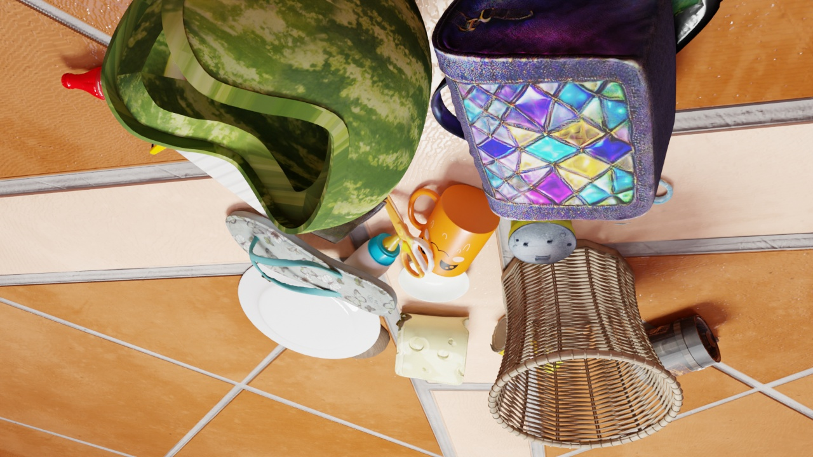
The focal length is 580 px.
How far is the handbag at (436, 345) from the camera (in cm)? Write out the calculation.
Opposite edges: (396, 349), (467, 349)
True size ≈ 11.6 cm
Size in the image = 467 − 396 = 71 px
Distance from the camera = focal length × true size ÷ size in the image = 580 × 11.6 ÷ 71 = 94.8 cm
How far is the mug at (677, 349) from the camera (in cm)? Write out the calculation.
Opposite edges: (654, 351), (714, 335)
True size ≈ 9.5 cm
Size in the image = √((714 − 654)² + (351 − 335)²) = 62 px
Distance from the camera = focal length × true size ÷ size in the image = 580 × 9.5 ÷ 62 = 88.9 cm
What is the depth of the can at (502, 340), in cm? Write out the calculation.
Opposite edges: (495, 325), (552, 372)
True size ≈ 11.7 cm
Size in the image = √((552 − 495)² + (372 − 325)²) = 74 px
Distance from the camera = focal length × true size ÷ size in the image = 580 × 11.7 ÷ 74 = 91.7 cm
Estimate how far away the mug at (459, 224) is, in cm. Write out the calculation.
Opposite edges: (453, 184), (453, 276)
True size ≈ 11.7 cm
Size in the image = 276 − 184 = 92 px
Distance from the camera = focal length × true size ÷ size in the image = 580 × 11.7 ÷ 92 = 73.8 cm
